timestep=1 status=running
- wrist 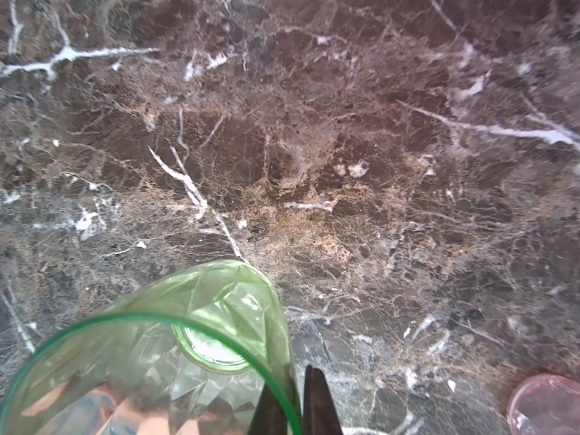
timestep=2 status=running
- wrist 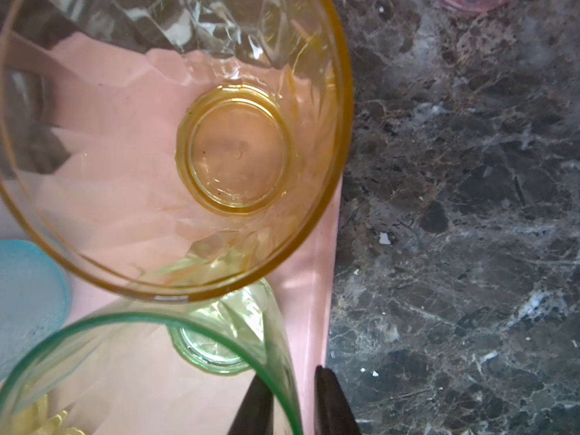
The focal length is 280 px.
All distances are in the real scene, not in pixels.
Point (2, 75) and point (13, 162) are 18 millimetres apart.
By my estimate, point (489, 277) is 162 millimetres from the camera.
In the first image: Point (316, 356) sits 231 millimetres from the camera.
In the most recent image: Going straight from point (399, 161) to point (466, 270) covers 72 millimetres.
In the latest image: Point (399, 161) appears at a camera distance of 155 millimetres.
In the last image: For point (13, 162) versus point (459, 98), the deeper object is point (459, 98).
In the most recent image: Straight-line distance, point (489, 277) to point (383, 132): 102 millimetres.
